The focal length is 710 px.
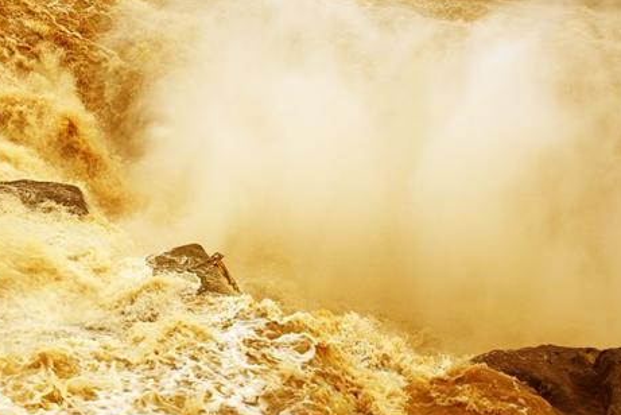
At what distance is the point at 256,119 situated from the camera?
582 inches

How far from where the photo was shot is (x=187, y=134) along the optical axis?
47.5 feet

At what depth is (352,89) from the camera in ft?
49.9

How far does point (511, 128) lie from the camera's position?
44.9 feet

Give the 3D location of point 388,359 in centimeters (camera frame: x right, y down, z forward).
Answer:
(82, 161, 761)

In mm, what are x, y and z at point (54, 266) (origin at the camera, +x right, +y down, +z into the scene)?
(-2995, 687, 8083)

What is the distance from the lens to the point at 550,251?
12.6 meters

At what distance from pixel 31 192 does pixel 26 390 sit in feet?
15.3

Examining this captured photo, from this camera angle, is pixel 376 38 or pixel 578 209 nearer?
pixel 578 209

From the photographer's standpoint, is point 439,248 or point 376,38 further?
point 376,38

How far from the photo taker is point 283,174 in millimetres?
13800

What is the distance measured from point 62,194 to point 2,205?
101 centimetres

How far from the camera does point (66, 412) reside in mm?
5601

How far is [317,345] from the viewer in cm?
704

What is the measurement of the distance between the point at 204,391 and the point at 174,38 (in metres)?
11.6

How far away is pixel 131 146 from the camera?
1447 cm

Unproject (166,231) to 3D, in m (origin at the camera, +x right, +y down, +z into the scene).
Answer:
(-2.61, 0.43, 12.63)

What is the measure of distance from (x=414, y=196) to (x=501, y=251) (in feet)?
6.06

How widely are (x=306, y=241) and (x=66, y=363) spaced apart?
705 cm

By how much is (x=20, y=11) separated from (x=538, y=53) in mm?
10998
